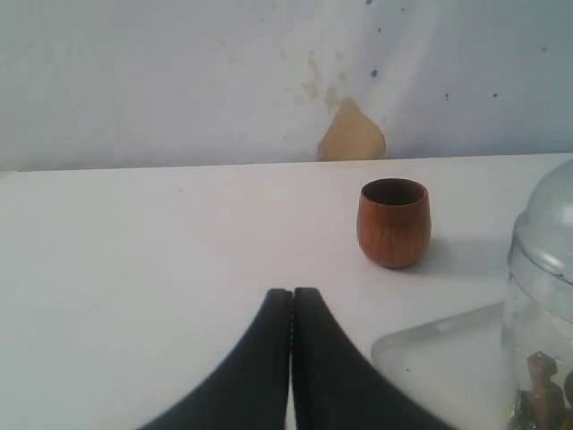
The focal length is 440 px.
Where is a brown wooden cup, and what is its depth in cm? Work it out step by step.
Location: (394, 222)
Edge pixels: (393, 178), (393, 269)
Apparent span = 269 - 178 = 91 px
True span ≈ 9.2 cm
Depth = focal length × true span / apparent span = 440 × 9.2 / 91 = 44.5 cm
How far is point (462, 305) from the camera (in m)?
0.397
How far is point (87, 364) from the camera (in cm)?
37.8
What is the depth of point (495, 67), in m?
0.626
